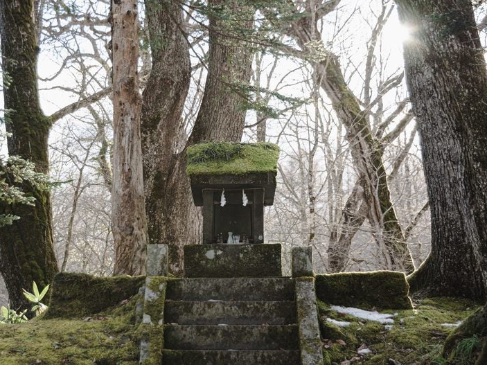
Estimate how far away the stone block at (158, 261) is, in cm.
495.3
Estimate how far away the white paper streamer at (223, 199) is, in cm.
573.4
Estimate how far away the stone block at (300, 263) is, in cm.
484.0
